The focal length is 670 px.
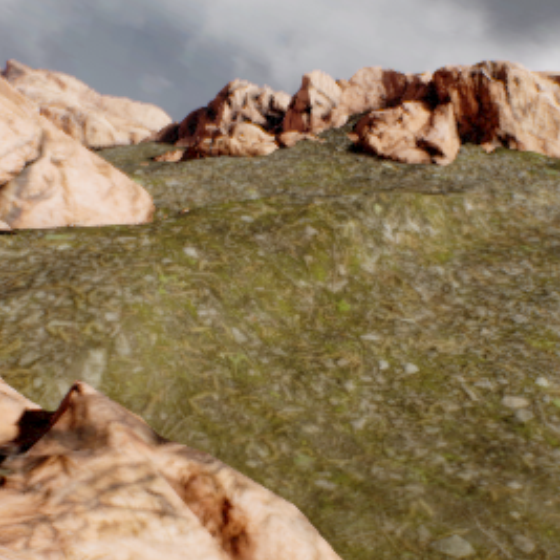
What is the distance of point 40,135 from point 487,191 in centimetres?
4257

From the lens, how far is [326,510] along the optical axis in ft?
76.2

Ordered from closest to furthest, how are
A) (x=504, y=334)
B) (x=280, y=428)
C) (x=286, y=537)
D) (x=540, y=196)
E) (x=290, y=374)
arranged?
(x=286, y=537) < (x=280, y=428) < (x=290, y=374) < (x=504, y=334) < (x=540, y=196)

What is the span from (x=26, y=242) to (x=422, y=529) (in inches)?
1121

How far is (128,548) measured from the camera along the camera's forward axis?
1688cm

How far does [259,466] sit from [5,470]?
975 cm

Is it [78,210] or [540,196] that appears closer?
[78,210]

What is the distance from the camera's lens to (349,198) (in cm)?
5199

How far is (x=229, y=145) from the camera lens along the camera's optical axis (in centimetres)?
7921

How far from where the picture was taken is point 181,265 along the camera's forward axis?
38.2 m

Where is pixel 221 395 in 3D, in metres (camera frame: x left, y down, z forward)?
(2.60, 5.30, 30.17)

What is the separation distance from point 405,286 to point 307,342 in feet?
36.7

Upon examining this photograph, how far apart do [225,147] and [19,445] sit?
61.2 metres

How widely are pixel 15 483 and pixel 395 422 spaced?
17370mm

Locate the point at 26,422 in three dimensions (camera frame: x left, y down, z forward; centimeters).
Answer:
(909, 521, 2427)

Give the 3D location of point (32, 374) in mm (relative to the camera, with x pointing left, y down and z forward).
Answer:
(9836, 3864, 27083)

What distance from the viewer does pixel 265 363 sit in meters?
33.5

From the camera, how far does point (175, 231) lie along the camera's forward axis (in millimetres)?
42410

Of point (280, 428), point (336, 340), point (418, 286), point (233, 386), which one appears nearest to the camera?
point (280, 428)

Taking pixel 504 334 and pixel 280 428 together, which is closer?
pixel 280 428

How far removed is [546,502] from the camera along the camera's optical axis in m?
24.3

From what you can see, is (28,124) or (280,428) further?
(28,124)

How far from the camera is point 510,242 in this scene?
2186 inches
